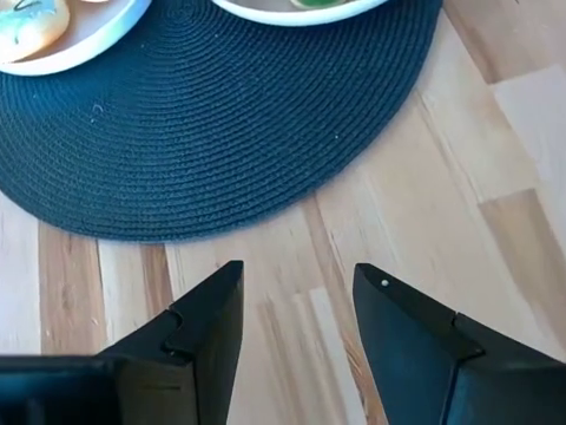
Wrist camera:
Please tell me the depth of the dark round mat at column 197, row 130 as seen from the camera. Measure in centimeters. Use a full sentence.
Looking through the camera, the dark round mat at column 197, row 130 is about 26.0 centimeters away.
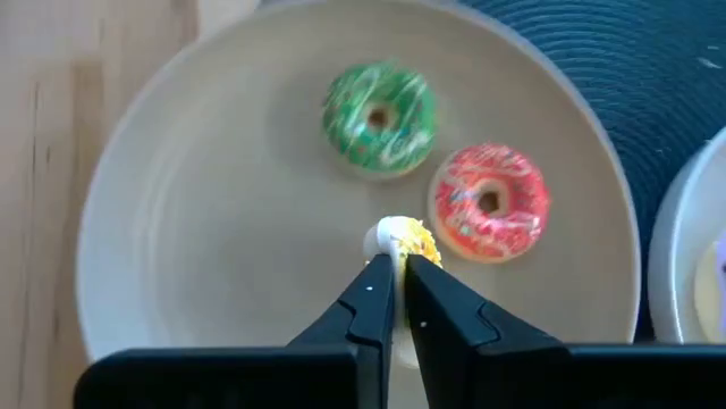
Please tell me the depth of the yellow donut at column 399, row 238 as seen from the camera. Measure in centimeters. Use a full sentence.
Looking through the camera, the yellow donut at column 399, row 238 is about 11.3 centimeters away.
